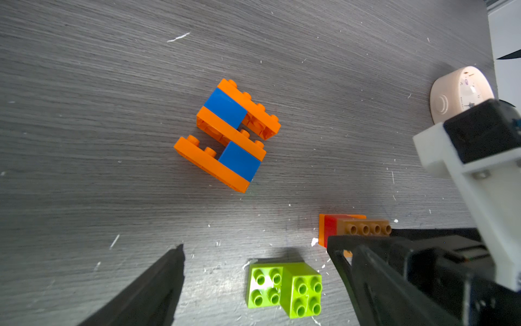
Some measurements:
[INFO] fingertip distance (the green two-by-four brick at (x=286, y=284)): 3.7 inches
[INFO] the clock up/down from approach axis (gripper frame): 1.9 inches up
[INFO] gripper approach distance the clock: 9.7 inches
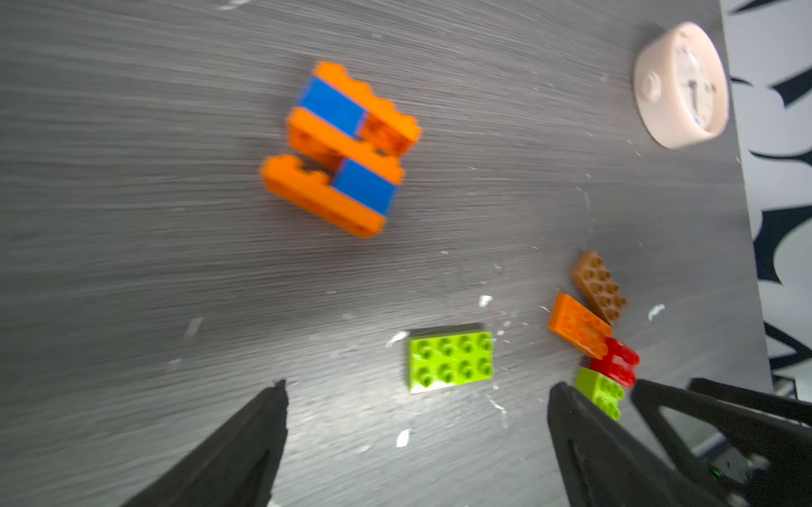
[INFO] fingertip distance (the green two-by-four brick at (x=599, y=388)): 8.8 inches
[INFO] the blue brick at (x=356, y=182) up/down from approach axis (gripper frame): 1.9 inches up
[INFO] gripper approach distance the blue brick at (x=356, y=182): 3.5 inches
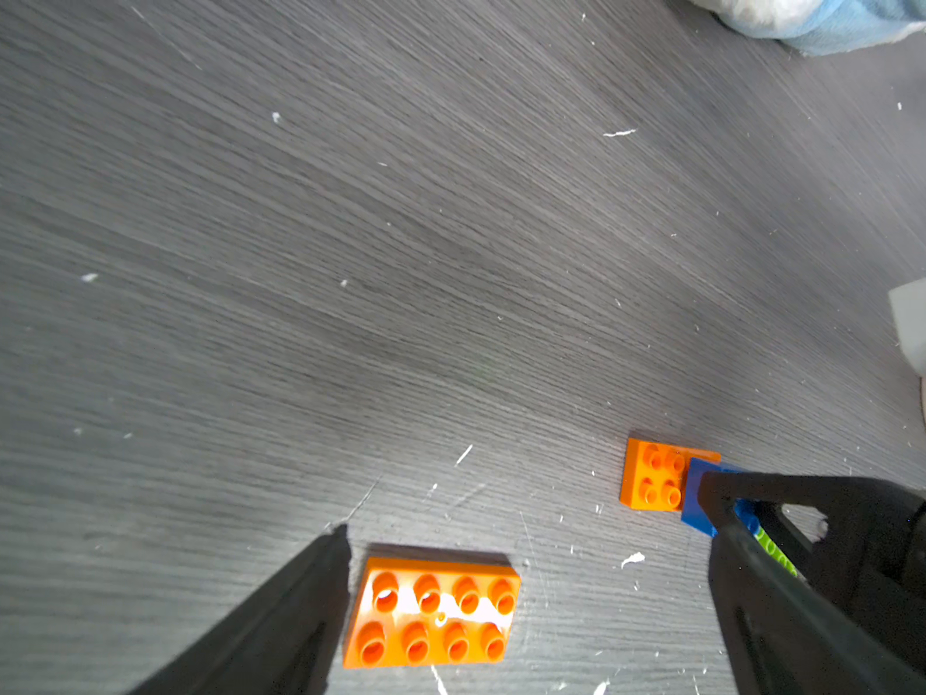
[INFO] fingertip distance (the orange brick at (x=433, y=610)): 3.0 inches
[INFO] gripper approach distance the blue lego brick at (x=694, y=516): 3.0 inches
